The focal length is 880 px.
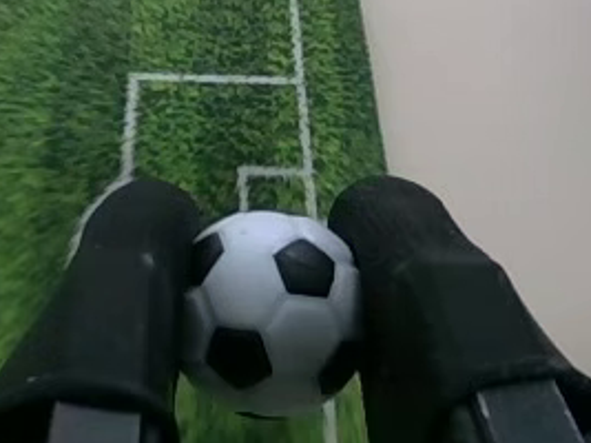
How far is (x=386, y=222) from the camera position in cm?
9.0

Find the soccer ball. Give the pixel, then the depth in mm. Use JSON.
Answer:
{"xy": [268, 306], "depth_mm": 85}

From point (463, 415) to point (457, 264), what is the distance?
18 mm

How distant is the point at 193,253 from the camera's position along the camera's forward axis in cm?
9.1

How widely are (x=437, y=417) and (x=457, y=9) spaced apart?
12.7 centimetres

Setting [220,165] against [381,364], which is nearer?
[381,364]

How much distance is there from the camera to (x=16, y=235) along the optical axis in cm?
13.8

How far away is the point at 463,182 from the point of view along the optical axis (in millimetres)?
154

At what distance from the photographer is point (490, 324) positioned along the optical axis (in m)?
0.07

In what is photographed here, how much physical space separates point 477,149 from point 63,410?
0.11 m

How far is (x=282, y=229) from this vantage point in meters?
0.09

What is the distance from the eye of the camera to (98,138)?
15.2 centimetres

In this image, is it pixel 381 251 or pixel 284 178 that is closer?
pixel 381 251

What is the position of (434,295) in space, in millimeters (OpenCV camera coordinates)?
(11, 6, 77)

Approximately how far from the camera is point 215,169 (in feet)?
0.49

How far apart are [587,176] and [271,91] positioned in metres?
0.06

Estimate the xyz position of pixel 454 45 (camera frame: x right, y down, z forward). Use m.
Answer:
(0.030, -0.034, 0.174)
